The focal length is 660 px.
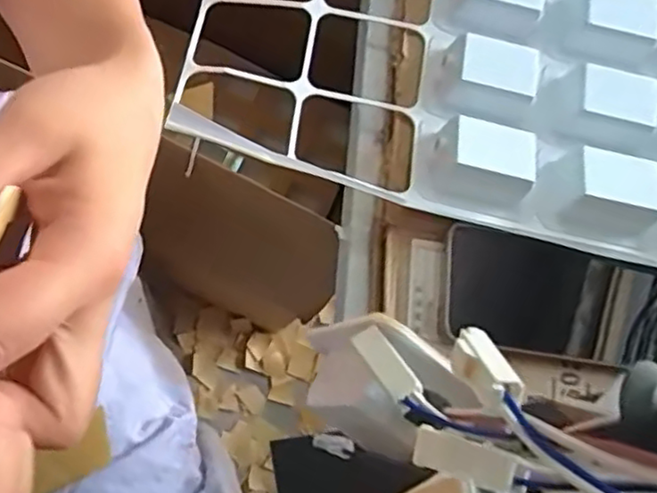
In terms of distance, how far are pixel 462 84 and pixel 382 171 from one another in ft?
0.26

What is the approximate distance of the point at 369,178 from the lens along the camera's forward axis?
1.550 feet

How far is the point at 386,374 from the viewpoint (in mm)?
233

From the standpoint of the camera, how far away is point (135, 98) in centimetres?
22.8

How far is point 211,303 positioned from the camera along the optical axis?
999 mm

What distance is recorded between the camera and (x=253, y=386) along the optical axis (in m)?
1.01

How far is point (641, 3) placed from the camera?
20.26 inches

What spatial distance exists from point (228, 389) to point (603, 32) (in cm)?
70.4

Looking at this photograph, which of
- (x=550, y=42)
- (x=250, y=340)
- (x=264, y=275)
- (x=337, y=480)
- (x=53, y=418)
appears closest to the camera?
(x=53, y=418)

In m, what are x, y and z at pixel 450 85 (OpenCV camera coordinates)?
(0.080, -0.110, 0.476)

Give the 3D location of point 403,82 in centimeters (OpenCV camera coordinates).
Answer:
(5.0, -11.7, 48.8)

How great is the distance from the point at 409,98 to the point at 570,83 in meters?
0.12

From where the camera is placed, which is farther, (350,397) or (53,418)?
(350,397)

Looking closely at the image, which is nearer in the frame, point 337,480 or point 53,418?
point 53,418

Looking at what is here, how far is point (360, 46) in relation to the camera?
50.8 cm

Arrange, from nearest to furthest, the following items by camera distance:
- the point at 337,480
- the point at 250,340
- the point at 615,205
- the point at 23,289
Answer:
the point at 23,289 → the point at 337,480 → the point at 615,205 → the point at 250,340

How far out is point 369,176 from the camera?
0.47 metres

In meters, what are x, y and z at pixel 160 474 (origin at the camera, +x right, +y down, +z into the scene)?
(-0.101, 0.136, 0.383)

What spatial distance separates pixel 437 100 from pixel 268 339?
617mm

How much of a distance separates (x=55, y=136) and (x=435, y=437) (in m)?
0.14

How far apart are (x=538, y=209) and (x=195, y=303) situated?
2.145ft

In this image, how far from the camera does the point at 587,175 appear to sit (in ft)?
1.49

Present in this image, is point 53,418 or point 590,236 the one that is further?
point 590,236
